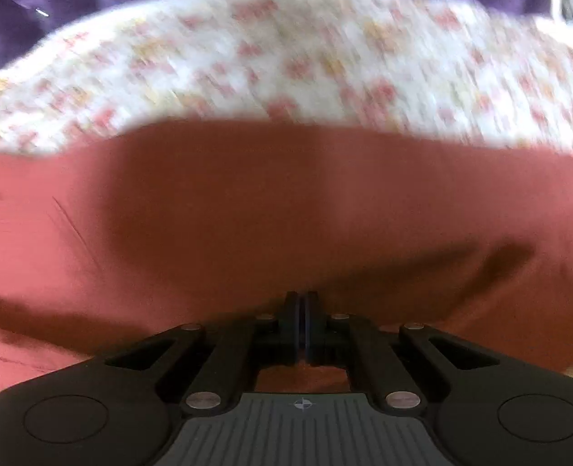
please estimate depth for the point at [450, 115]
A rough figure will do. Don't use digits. Twenty-five centimetres.
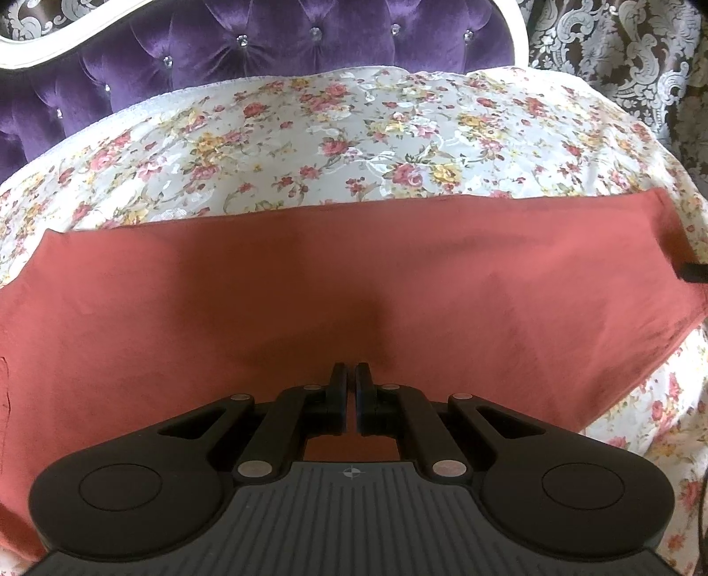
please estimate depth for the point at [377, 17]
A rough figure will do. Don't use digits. Thirty centimetres.
